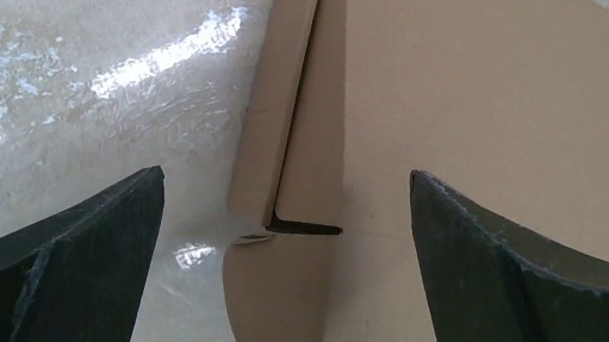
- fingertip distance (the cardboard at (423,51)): 0.106 meters.
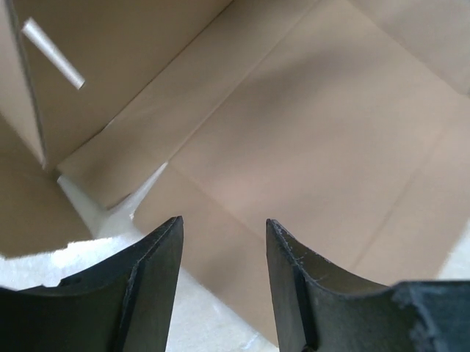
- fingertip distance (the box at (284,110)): 0.151 meters.
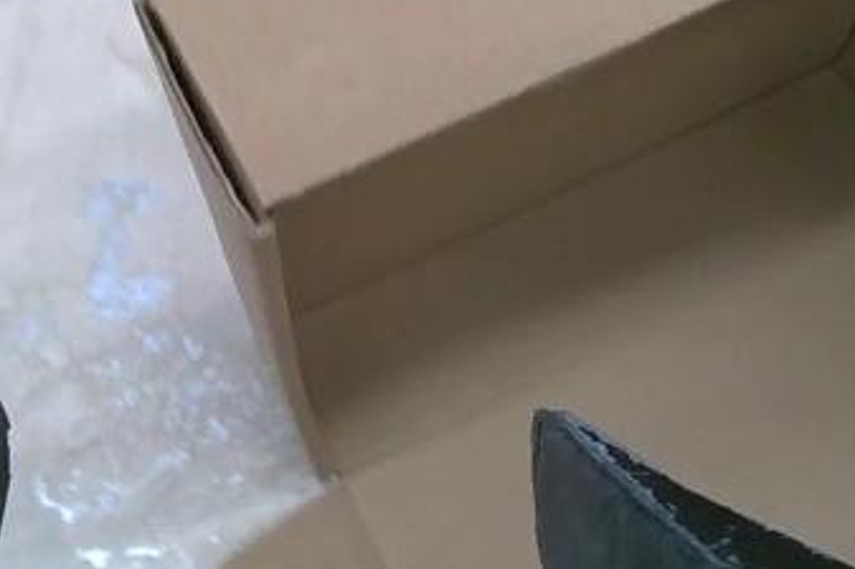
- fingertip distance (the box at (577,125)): 0.204 meters.
